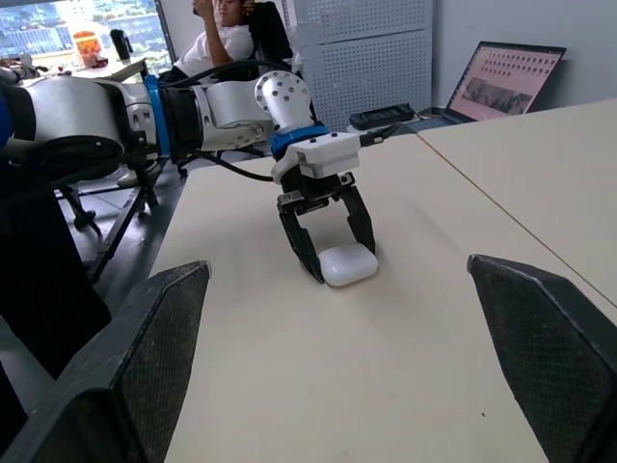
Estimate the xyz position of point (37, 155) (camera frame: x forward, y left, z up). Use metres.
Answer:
(0.273, 0.199, 0.058)

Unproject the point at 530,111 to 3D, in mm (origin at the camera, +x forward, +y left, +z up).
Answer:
(868, -524, 289)

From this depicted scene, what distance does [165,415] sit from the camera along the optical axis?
7.1 cm

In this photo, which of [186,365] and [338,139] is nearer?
[186,365]

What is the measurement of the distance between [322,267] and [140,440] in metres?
0.28

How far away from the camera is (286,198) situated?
34.1 cm

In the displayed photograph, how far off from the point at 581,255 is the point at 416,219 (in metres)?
0.15

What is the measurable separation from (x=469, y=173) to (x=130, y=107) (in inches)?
16.14

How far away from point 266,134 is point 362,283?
0.542 ft

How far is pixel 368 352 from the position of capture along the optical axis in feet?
0.89

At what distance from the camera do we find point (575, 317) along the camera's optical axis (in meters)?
0.07

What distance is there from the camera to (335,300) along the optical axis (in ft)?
1.05

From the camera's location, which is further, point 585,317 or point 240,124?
point 240,124

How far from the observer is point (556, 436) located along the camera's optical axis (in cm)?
6.8

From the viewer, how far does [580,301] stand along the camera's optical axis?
0.07 metres

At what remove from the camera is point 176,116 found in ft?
1.06

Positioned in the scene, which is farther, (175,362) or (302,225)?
(302,225)

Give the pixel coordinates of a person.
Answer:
(226, 40)
